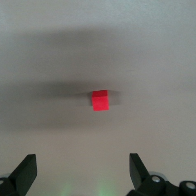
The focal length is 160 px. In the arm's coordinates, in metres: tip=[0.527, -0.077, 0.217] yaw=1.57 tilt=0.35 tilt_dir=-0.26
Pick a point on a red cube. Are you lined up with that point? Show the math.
Red cube: at (100, 100)
Going straight down, the gripper lands at: (97, 81)
Error right in the picture ≈ 0.009 m
Error up in the picture ≈ -0.032 m
Picture right, in the arm's axes = (cos(yaw), sin(yaw)) = (cos(1.57), sin(1.57)) = (0.001, 1.000)
Picture up, in the arm's axes = (-sin(yaw), cos(yaw)) = (-1.000, 0.001)
Move = error right * picture right + error up * picture up = 0.009 * (0.001, 1.000) + (-0.032) * (-1.000, 0.001) = (0.032, 0.009) m
Target = tip + move = (0.527, -0.077) + (0.032, 0.009) = (0.559, -0.068) m
Distance to move = sqrt(0.032^2 + 0.009^2) = 0.033 m
Lined up (within 0.02 m)? 0.033 >= 0.02, so no
